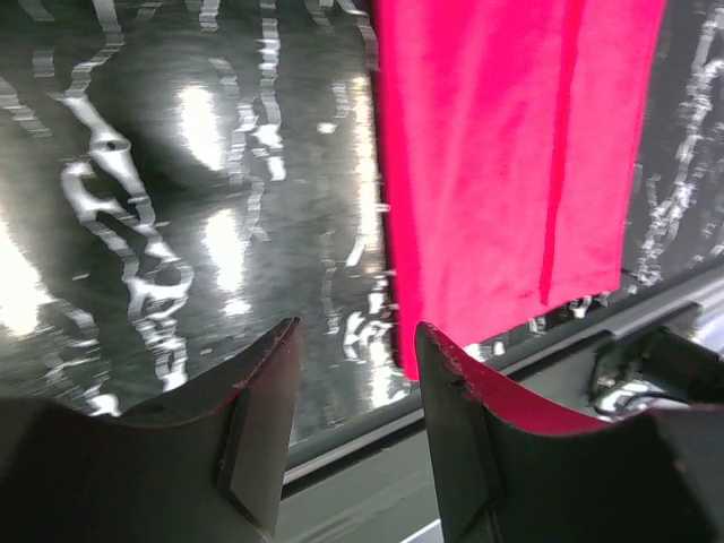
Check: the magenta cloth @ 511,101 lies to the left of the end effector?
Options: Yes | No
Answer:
No
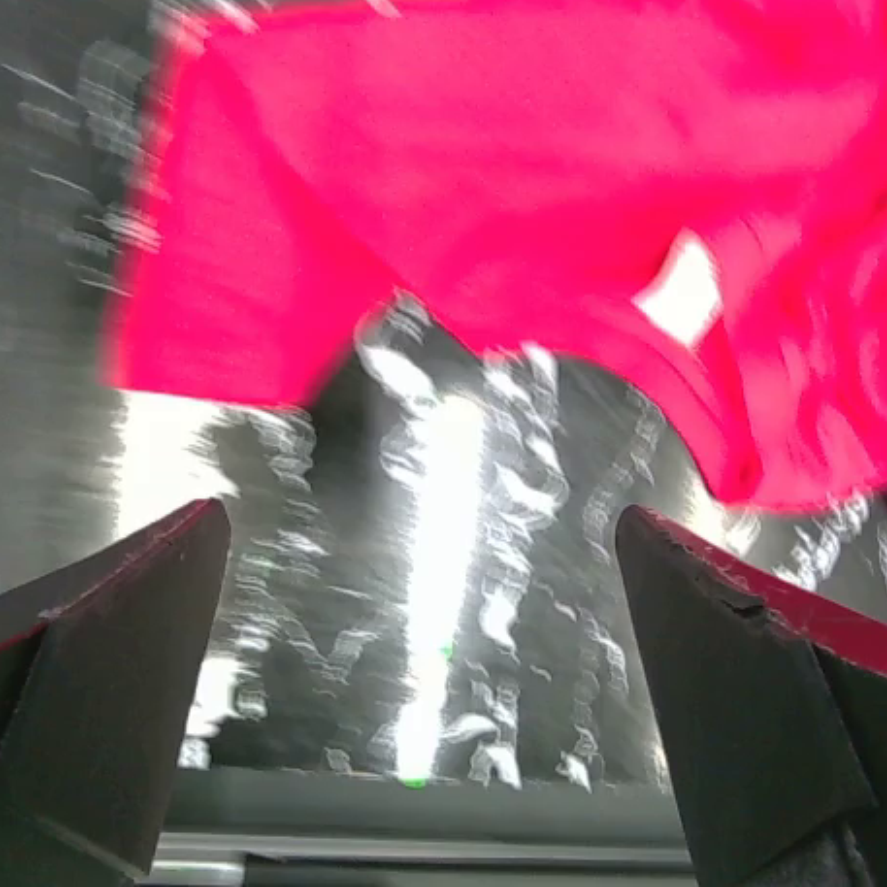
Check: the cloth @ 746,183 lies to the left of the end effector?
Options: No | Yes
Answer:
No
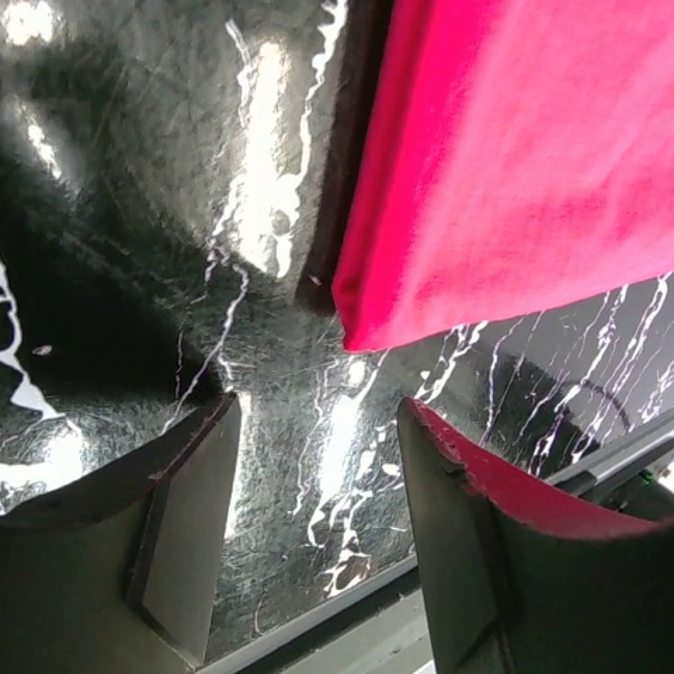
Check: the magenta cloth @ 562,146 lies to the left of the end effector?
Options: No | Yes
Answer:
No
